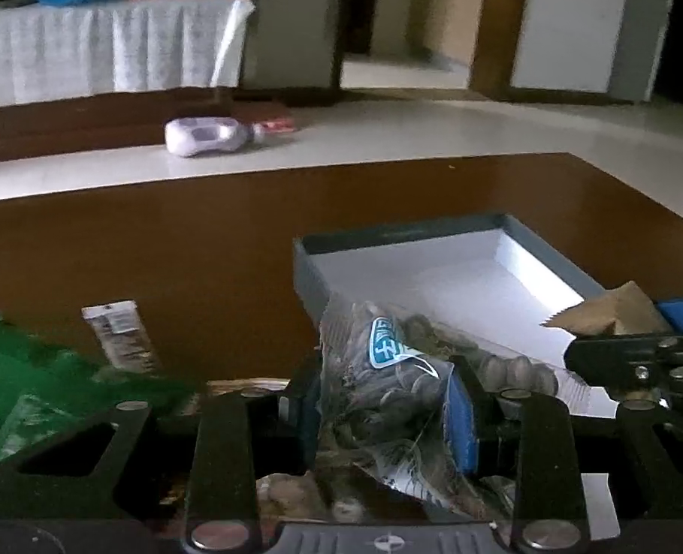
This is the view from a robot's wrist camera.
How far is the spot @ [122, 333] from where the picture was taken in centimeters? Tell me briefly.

30.3 cm.

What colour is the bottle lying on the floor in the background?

Pale purple

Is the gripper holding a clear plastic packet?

Yes, a clear plastic packet is held between the gripper's jaws.

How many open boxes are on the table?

There is one open box on the table.

